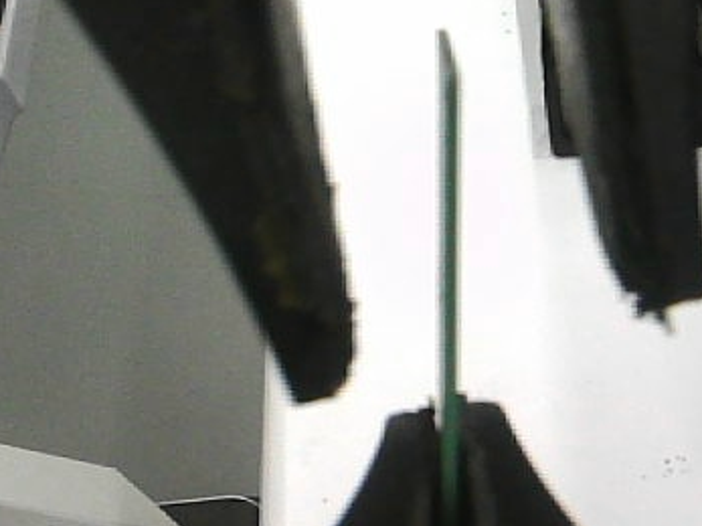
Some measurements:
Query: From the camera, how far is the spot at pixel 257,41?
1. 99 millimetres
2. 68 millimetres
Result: 1. 99 millimetres
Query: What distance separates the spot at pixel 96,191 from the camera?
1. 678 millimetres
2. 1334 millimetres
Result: 2. 1334 millimetres
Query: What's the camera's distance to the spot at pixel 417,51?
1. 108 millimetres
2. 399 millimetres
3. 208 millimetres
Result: 2. 399 millimetres
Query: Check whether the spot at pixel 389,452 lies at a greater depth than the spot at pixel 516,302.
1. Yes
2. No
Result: 2. No
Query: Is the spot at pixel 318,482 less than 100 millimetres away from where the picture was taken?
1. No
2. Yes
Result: 1. No
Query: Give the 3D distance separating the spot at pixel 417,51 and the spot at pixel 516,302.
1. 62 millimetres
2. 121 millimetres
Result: 2. 121 millimetres
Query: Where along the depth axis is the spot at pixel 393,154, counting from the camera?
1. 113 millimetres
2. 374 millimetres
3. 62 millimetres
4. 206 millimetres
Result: 2. 374 millimetres
